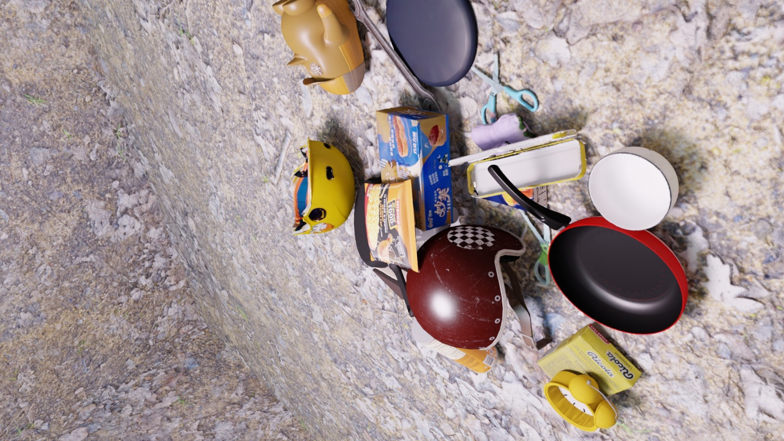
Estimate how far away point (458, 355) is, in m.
1.155
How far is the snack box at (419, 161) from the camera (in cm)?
104.5
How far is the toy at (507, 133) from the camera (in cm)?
90.8
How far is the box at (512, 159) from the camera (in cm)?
87.7
